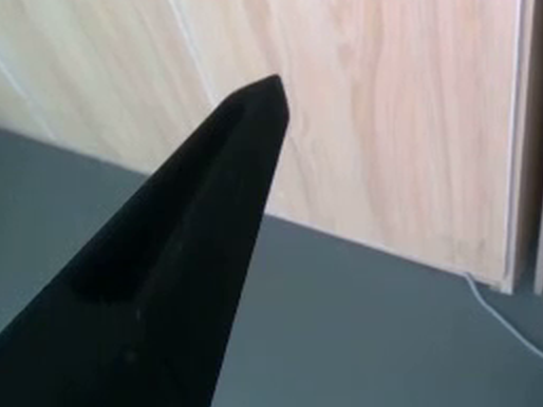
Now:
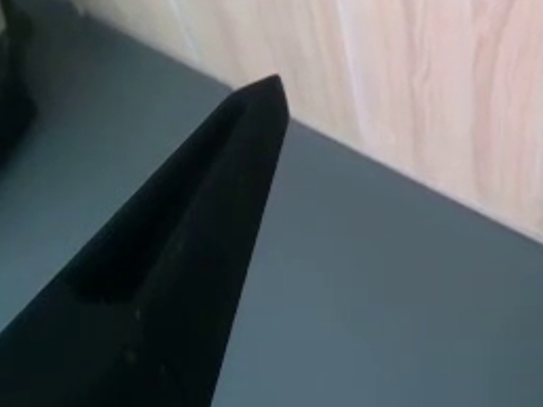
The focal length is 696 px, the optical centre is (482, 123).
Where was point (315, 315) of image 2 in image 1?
[226, 397]
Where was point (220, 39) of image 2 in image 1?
[75, 113]
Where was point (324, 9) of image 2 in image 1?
[182, 72]
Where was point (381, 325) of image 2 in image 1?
[299, 394]
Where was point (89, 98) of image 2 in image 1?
out of view
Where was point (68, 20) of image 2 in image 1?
out of view
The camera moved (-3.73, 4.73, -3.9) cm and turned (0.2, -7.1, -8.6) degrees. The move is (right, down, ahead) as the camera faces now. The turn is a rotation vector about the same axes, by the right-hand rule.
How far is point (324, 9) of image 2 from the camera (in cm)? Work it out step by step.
In image 1: (182, 72)
Lens distortion: small
Without the rotation = (182, 72) rotated by (-0.2, 7.1, 8.6) degrees = (289, 40)
Shift in x = 289 - 324 = -35 px
Pixels from centre = 289 - 482 = -193 px
Depth = (focal length · move right - pixels from centre · move ahead) / shift = (696 · (-3.73) - (-193) · (-3.9)) / (-35) = (-2596.08 - 752.7) / (-35) = -3348.78 / (-35) = 95.7 cm
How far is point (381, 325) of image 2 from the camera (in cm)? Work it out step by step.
In image 1: (299, 394)
Lens distortion: small
Without the rotation = (299, 394) rotated by (-0.2, 7.1, 8.6) degrees = (351, 366)
Shift in y = 366 - 325 = 41 px
Pixels from centre = 366 - 123 = 243 px
Depth = (focal length · move down - pixels from centre · move ahead) / shift = (696 · 4.73 - 243 · (-3.9)) / 41 = (3292.08 - (-947.7)) / 41 = 4239.78 / 41 = 103.4 cm
